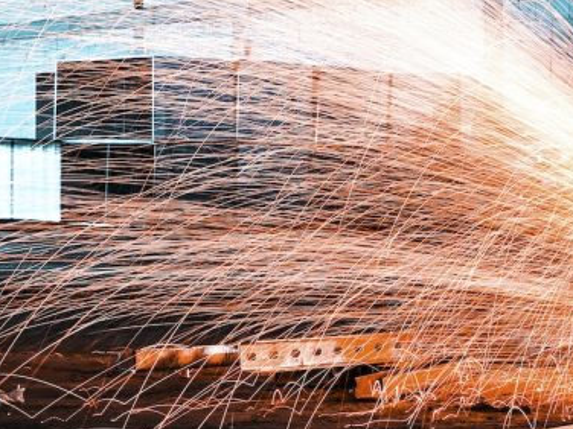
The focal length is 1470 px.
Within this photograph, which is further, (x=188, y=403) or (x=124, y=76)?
(x=124, y=76)

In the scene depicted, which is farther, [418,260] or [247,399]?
[418,260]

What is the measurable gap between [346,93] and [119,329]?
3.52 meters

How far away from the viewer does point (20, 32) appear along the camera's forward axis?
1825 centimetres

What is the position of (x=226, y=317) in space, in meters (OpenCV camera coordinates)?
(-0.36, 0.63, 9.10)

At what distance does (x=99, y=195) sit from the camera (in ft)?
51.1

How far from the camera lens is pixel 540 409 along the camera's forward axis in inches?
189

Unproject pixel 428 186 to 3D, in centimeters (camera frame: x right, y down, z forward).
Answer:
(94, -19, 968)

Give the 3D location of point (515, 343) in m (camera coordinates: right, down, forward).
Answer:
(0.91, 0.51, 5.79)

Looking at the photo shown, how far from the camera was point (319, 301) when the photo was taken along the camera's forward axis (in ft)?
30.4

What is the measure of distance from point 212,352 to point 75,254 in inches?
259

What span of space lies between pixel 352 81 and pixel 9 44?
8.76 m

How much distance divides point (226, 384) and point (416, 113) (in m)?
4.25

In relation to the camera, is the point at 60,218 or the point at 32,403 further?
the point at 60,218

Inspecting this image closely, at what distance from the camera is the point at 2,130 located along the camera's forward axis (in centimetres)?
1849

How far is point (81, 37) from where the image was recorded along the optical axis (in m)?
16.6

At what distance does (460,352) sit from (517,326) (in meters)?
0.46

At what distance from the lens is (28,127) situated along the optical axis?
1811 cm

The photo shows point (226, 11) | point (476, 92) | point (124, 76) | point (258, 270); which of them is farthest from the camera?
point (124, 76)

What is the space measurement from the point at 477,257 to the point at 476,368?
2.85 feet

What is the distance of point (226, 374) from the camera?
219 inches

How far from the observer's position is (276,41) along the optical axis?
42.4 ft

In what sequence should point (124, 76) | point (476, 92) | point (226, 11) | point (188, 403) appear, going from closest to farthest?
point (188, 403), point (476, 92), point (226, 11), point (124, 76)
